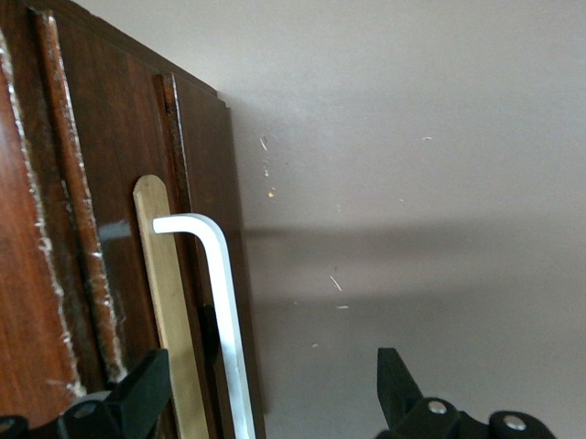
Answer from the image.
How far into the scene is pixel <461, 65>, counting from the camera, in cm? about 28.3 centimeters
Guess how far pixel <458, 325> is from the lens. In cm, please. about 32.2 centimeters
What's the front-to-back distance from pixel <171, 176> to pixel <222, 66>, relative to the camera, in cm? about 10.7 centimeters
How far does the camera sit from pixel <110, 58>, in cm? about 14.9 centimeters
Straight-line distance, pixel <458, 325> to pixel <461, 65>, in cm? about 22.4 centimeters
